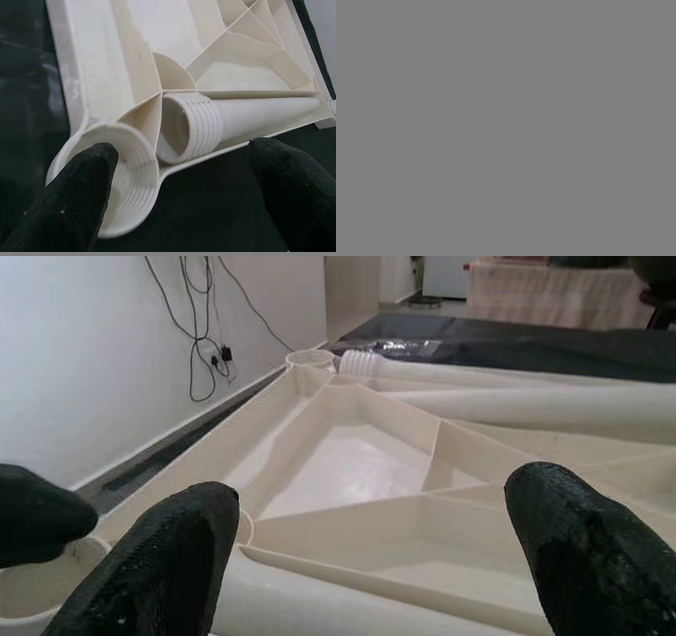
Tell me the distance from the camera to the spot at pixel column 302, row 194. approximately 0.063 m
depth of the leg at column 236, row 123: approximately 0.170 m
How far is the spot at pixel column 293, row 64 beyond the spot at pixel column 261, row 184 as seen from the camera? approximately 0.244 m
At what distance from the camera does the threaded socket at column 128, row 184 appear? approximately 0.128 m
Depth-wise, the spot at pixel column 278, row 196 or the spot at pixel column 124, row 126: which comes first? the spot at pixel column 278, row 196
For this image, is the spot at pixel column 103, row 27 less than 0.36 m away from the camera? yes
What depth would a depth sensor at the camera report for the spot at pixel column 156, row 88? approximately 0.141 m
